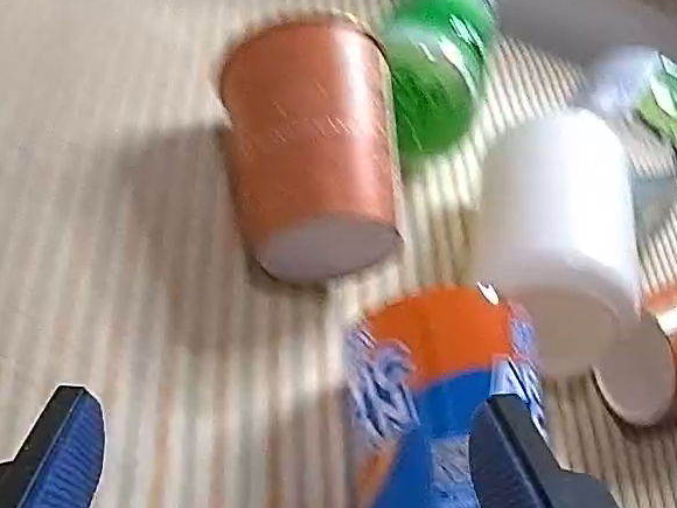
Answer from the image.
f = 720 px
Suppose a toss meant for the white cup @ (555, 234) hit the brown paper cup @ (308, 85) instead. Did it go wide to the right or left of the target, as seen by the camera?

left

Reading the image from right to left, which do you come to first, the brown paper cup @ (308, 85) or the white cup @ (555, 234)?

the white cup

